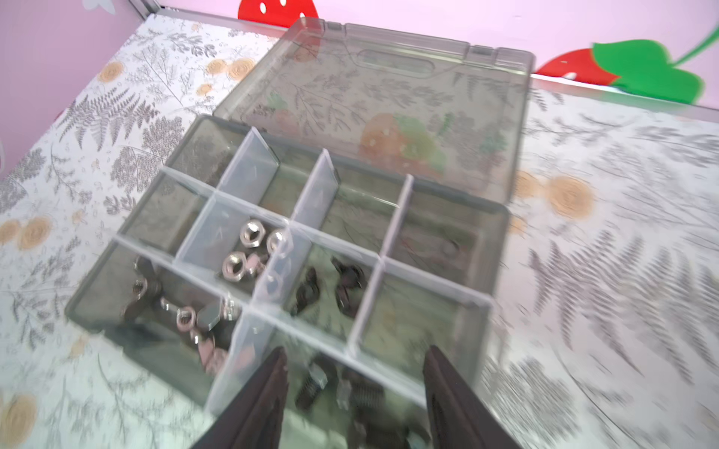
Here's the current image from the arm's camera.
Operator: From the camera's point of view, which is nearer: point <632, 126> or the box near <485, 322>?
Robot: The box near <485, 322>.
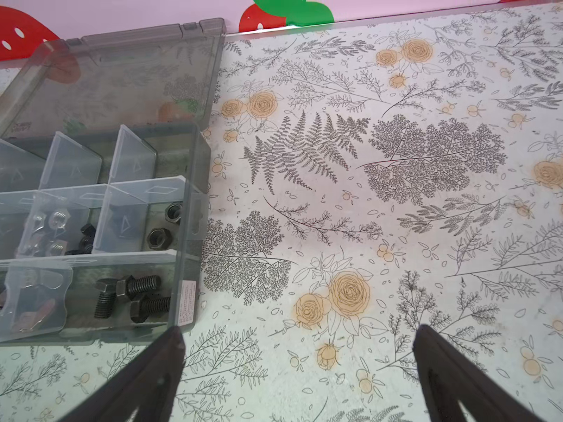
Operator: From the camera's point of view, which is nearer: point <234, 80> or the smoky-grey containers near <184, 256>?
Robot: The smoky-grey containers near <184, 256>.
